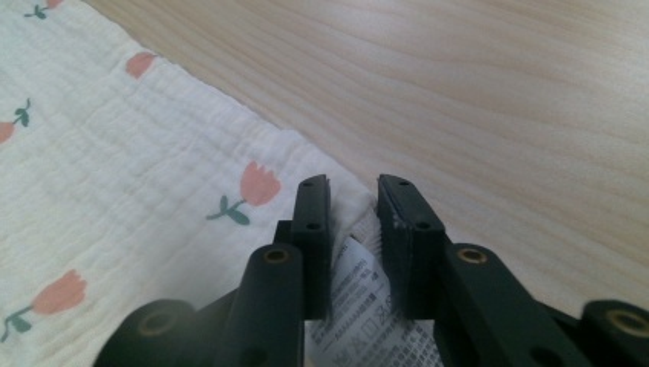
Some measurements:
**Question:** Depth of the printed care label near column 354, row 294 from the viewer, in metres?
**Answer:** 0.085m

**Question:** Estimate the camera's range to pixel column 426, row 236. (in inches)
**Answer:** 2.8in

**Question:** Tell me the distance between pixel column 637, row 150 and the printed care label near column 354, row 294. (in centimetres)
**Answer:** 10.9cm

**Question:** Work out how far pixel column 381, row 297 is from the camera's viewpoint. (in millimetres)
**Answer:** 84mm

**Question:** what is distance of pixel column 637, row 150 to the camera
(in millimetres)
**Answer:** 111mm

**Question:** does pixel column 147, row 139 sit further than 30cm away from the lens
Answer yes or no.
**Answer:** no

